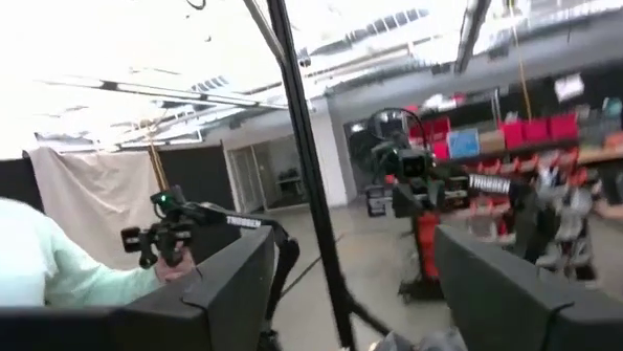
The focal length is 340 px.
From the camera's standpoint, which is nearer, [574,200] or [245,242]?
[245,242]

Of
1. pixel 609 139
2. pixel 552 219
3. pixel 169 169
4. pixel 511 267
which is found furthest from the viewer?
pixel 609 139

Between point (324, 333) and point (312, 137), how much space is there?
2.348 m

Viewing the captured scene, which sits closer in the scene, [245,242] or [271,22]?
[245,242]

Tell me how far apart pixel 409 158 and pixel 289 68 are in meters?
0.359

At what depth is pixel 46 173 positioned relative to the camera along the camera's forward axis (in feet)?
6.114

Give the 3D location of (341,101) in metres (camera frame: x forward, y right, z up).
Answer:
(5.541, 0.502, 1.219)

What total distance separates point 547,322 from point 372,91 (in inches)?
220.16

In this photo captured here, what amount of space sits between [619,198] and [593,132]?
2602mm

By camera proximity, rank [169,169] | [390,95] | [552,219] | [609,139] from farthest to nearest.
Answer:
1. [390,95]
2. [609,139]
3. [169,169]
4. [552,219]

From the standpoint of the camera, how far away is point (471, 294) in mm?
80

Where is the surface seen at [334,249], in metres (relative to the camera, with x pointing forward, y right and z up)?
(0.830, 0.057, -0.184)

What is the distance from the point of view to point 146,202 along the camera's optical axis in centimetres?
247.8

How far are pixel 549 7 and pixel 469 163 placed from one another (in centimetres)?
349.5

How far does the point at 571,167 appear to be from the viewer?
79.31 inches

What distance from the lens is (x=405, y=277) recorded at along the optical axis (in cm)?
301.3

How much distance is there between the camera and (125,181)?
2.339 m

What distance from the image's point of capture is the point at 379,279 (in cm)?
353.8

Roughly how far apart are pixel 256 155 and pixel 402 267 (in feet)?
11.242

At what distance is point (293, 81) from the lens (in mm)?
807

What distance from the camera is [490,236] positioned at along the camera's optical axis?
220.4 cm

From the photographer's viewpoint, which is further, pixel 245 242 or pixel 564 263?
pixel 564 263

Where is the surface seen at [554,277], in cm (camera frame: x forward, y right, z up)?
(6.7, 5.0, -2.1)
